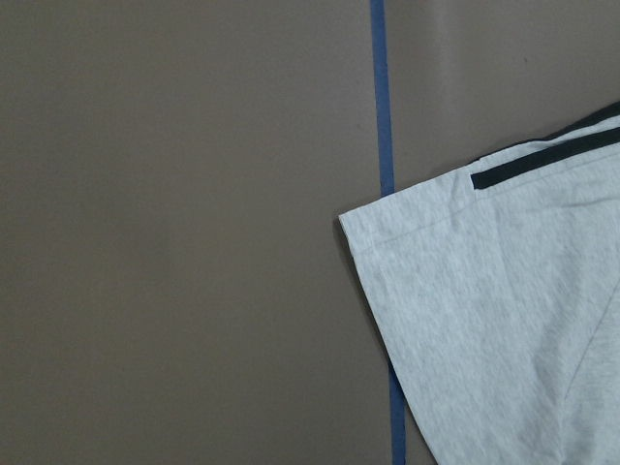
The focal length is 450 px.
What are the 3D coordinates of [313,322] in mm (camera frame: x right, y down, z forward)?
(2, 55, 283)

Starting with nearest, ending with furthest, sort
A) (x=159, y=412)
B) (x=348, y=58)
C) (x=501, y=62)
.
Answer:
1. (x=159, y=412)
2. (x=348, y=58)
3. (x=501, y=62)

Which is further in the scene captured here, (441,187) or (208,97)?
(441,187)

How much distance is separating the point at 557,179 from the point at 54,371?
0.36 meters

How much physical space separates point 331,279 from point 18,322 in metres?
0.18

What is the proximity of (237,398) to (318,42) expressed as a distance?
0.23 metres

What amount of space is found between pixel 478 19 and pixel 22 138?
31.6cm

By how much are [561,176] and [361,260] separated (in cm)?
17.3

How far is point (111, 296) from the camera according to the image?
0.836ft

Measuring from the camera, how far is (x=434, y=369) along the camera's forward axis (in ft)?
0.98

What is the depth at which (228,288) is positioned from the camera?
27.1cm

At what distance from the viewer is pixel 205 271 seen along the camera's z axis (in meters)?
0.27

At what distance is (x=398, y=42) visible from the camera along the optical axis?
0.32 meters

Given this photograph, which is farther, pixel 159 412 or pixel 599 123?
pixel 599 123

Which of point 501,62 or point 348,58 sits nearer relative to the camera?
point 348,58

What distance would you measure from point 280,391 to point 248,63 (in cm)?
20.6

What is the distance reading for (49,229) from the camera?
25.0 centimetres

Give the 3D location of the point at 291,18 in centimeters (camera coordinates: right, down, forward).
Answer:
(-1.3, -14.3, 29.8)

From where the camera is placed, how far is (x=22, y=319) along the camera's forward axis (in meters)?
0.24

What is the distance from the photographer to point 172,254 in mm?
265

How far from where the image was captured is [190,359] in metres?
0.26

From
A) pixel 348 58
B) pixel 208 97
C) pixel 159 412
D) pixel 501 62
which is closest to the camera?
pixel 159 412

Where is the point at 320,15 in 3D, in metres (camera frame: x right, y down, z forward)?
(0.007, -0.148, 0.303)
